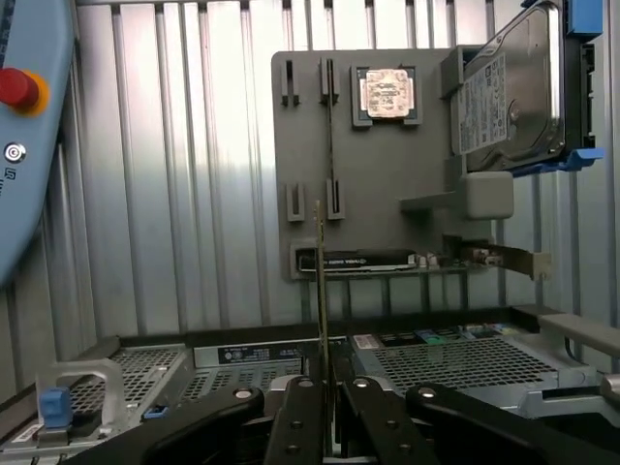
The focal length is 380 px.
[request] Does the square silver processor near [386, 89] measure wider than 3 cm across?
A. Yes
B. No
[reply] A
